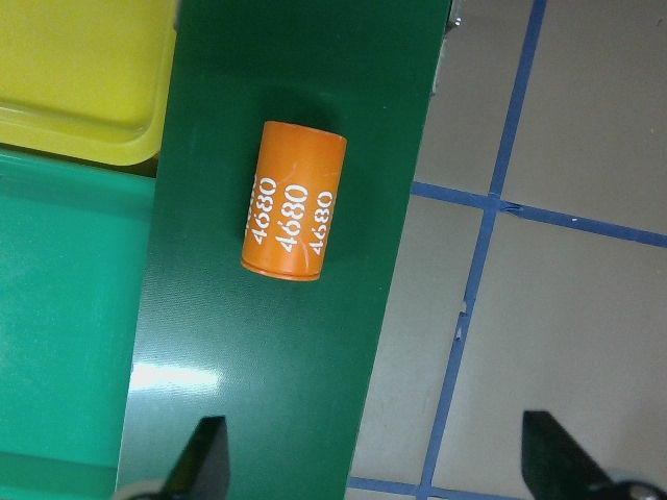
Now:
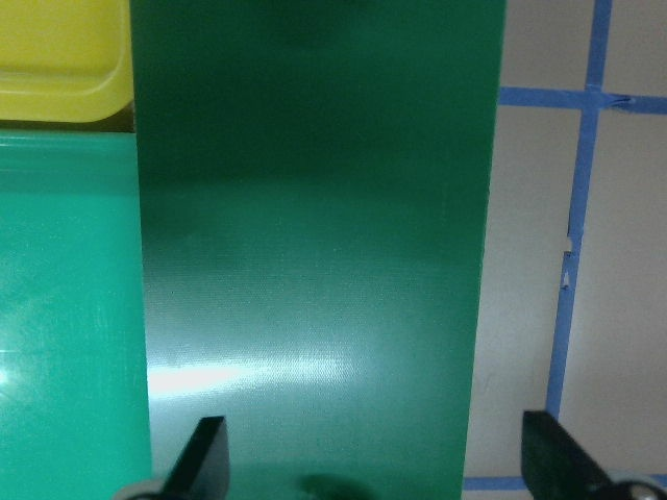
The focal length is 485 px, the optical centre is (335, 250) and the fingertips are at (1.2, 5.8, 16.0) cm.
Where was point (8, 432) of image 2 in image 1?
[5, 390]
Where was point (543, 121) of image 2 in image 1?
[455, 213]
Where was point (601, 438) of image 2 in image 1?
[473, 461]
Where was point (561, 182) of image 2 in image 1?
[463, 260]
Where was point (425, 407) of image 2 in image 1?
[329, 416]
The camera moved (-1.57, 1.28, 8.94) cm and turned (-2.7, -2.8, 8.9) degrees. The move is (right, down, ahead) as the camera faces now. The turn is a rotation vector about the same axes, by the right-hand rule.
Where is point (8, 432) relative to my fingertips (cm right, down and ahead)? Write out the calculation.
Same point in image 1: (5, 390)
Lens distortion: small
Corrected for the turn = (5, 390) rotated by (2.7, 2.8, -8.9) degrees = (65, 407)
Parallax in x = 65 − 8 = 57 px
Pixels from centre = 65 − 335 = -270 px
Depth = (focal length × move right − pixels from centre × move ahead) ÷ parallax = (485 × (-1.57) − (-270) × 8.94) ÷ 57 = (-761.45 − (-2413.8)) ÷ 57 = 1652.35 ÷ 57 = 29.0 cm
Right of the camera ≈ -19.7 cm
Down from the camera ≈ 11.0 cm
From the fingertips = (right, down, depth) − fingertips = (-19.7, 11.0, 29.0) − (1.2, 5.8, 16.0) = (-20.9, 5.2, 13.0) cm
Is that point where the fingertips would close? no
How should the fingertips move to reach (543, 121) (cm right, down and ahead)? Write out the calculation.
Same point in image 1: (455, 213)
Lens distortion: small
Corrected for the turn = (455, 213) rotated by (2.7, 2.8, -8.9) degrees = (472, 169)
Parallax in x = 472 − 543 = -71 px
Pixels from centre = 472 − 335 = 137 px
Depth = (focal length × move right − pixels from centre × move ahead) ÷ parallax = (485 × (-1.57) − 137 × 8.94) ÷ (-71) = (-761.45 − 1224.78) ÷ (-71) = -1986.23 ÷ (-71) = 28.0 cm
Right of the camera = (x − centre x) × depth ÷ focal length = (543 − 335) × 28.0 ÷ 485 = 12.0 cm
Down from the camera = (y − centre y) × depth ÷ focal length = (121 − 250) × 28.0 ÷ 485 = -7.4 cm
From the fingertips = (right, down, depth) − fingertips = (12.0, -7.4, 28.0) − (1.2, 5.8, 16.0) = (10.8, -13.2, 12.0) cm
Is that point where the fingertips would close? no
